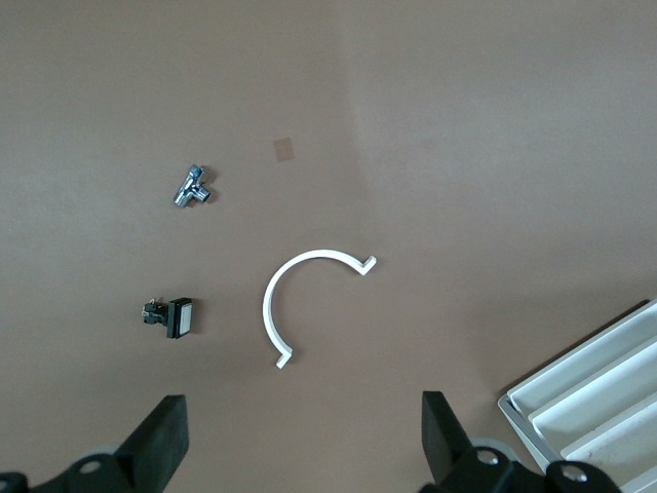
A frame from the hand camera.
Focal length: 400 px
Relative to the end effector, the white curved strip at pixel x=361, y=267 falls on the right.
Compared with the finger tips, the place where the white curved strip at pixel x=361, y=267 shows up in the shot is higher.
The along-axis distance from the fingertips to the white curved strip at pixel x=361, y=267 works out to 14.5in.
